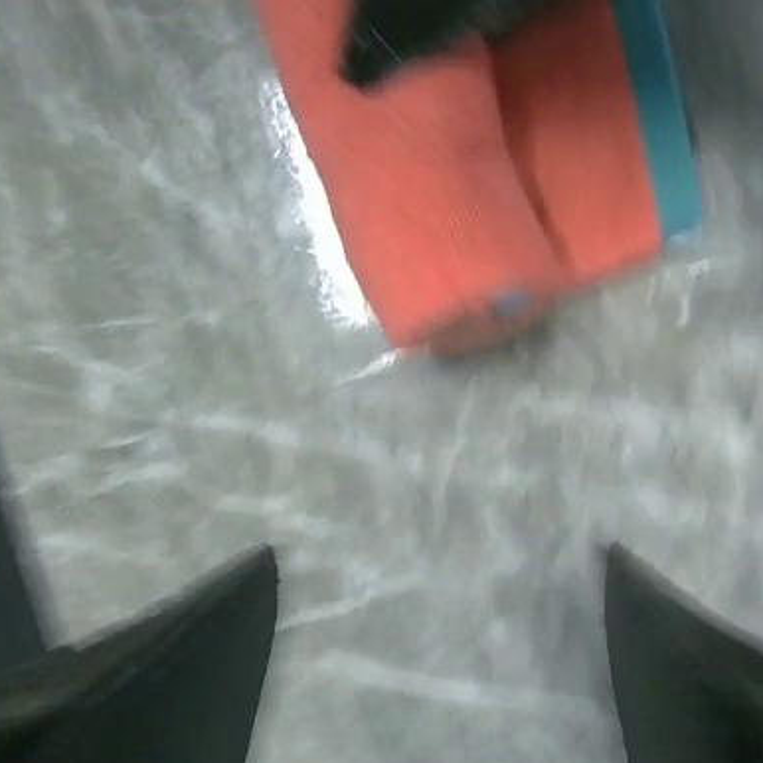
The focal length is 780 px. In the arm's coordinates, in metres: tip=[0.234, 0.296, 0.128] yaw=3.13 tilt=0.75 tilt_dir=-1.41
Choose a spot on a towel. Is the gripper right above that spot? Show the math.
Towel: at (508, 172)
Where the gripper would land: (507, 477)
Error right in the picture ≈ 0.004 m
Error up in the picture ≈ 0.090 m
Picture right, in the arm's axes = (cos(yaw), sin(yaw)) = (cos(3.13), sin(3.13)) = (-1.000, 0.012)
Picture up, in the arm's axes = (-sin(yaw), cos(yaw)) = (-0.012, -1.000)
Move = error right × picture right + error up × picture up = 0.004 × (-1.000, 0.012) + 0.090 × (-0.012, -1.000) = (-0.005, -0.090) m
Goal = tip + move = (0.234, 0.296) + (-0.005, -0.090) = (0.229, 0.206) m
Distance to move = √((-0.005)² + (-0.090)²) = 0.090 m
Lined up (within 0.02 m)? 0.090 ≥ 0.02, so no
